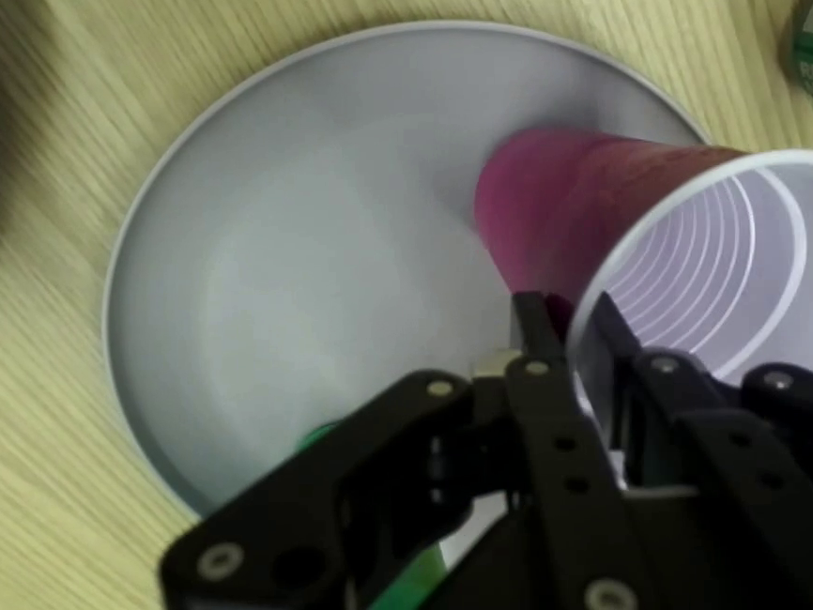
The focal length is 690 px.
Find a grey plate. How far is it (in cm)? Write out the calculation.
Position in the image: (306, 284)
Edge pixels: (108, 359), (639, 76)
Apparent span = sqrt((639 - 108)^2 + (359 - 76)^2) = 602 px
Actual span ≈ 23.3 cm
Distance from the camera = focal length * actual span / apparent span = 690 * 23.3 / 602 = 26.7 cm
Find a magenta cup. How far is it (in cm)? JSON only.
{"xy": [740, 245], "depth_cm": 19.9}
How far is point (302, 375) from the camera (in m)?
0.29
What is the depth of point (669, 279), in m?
0.23
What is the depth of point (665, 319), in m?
0.23
